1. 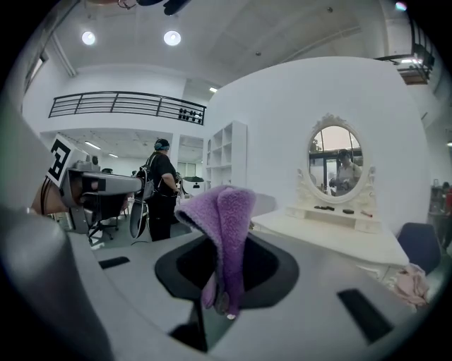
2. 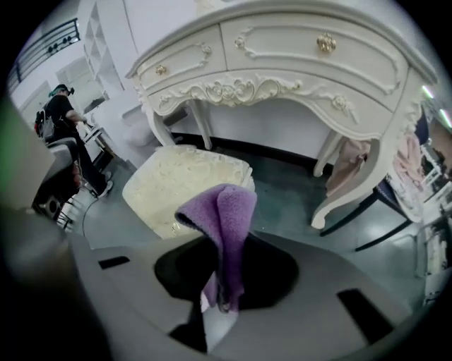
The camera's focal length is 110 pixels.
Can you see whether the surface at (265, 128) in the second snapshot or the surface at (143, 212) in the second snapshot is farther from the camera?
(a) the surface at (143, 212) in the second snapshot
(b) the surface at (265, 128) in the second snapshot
b
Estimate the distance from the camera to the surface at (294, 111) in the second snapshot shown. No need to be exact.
0.5 meters.
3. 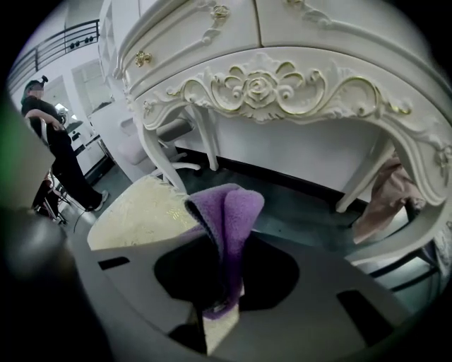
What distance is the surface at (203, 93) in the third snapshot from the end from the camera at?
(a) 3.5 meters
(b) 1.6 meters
a
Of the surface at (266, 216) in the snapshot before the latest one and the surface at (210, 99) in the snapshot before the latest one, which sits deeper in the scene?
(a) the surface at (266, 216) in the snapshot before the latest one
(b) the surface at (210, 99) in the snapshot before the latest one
a
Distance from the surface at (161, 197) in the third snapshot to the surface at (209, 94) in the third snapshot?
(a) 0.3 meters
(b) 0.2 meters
b
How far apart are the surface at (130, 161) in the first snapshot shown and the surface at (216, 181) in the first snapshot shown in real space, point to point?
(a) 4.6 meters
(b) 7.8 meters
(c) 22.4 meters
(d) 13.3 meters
a
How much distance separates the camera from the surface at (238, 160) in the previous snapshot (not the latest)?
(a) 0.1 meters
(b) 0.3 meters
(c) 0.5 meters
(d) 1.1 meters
b
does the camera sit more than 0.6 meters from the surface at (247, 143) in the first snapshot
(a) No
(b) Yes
b
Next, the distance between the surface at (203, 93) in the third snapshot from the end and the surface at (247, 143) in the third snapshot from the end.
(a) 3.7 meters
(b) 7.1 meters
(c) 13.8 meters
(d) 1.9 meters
a
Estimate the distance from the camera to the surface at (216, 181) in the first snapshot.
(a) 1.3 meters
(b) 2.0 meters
b
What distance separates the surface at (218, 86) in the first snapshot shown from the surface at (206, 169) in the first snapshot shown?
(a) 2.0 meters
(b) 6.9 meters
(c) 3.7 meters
c
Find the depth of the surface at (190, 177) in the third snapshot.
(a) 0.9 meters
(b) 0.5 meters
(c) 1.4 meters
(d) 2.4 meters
a
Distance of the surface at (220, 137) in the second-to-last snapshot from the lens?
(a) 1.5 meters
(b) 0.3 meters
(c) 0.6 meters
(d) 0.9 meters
d
